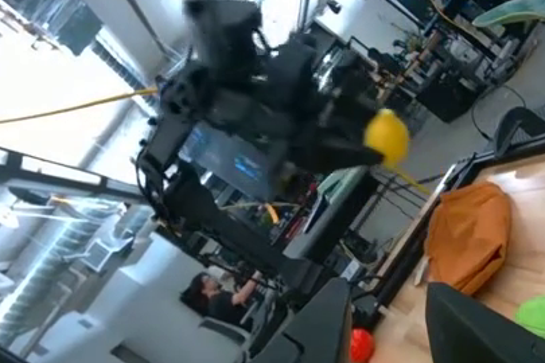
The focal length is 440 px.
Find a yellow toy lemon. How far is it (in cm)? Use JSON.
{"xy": [386, 133], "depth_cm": 41.7}
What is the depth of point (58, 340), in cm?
440.5
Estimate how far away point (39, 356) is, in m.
4.324
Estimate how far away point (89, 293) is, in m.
4.583
